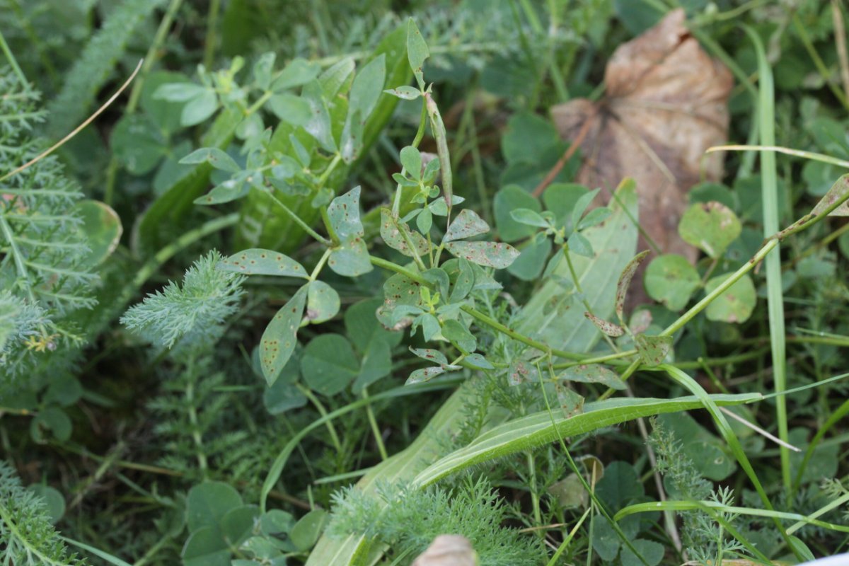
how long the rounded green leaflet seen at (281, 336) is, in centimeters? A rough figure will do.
2 cm
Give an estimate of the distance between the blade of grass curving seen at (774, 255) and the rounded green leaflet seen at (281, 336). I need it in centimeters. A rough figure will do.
11 cm
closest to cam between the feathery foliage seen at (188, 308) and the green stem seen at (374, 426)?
the feathery foliage
